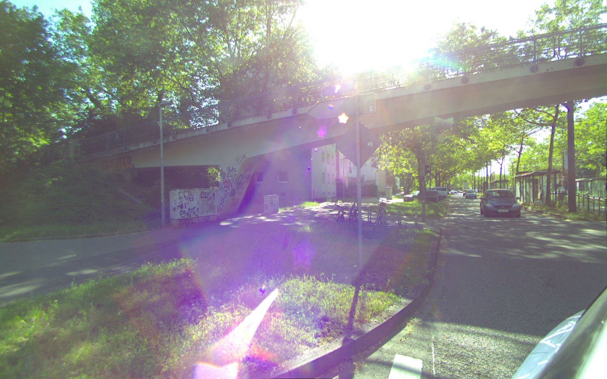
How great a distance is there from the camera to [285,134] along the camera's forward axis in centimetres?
1522

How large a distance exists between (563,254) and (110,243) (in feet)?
37.7

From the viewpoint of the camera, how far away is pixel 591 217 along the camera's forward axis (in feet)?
48.7

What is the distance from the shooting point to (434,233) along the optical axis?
11545 mm

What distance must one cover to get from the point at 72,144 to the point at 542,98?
22.0 meters

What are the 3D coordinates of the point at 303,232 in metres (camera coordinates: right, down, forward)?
(0.12, 1.40, 9.70)

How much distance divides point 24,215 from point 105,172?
187 inches

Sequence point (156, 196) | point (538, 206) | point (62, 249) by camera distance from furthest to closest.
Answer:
point (538, 206), point (156, 196), point (62, 249)

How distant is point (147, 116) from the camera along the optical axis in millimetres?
23883

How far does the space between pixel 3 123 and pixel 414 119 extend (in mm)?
19046

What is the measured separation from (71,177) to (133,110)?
10.2 m

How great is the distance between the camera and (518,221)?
14.6m

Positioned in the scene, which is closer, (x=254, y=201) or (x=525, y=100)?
(x=525, y=100)

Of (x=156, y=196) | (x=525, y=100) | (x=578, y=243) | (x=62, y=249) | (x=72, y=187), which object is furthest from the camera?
(x=156, y=196)

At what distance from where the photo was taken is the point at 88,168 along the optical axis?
1634cm

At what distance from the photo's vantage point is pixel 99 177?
635 inches

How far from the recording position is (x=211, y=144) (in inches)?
659

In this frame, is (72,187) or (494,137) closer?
(72,187)

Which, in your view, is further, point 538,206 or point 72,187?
point 538,206

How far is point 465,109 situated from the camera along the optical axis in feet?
40.7

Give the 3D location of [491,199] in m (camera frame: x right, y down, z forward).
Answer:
(11.15, 0.75, 18.27)

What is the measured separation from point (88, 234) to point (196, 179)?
16.6m

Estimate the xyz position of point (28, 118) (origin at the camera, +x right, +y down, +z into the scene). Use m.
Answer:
(-13.35, -3.19, 15.48)
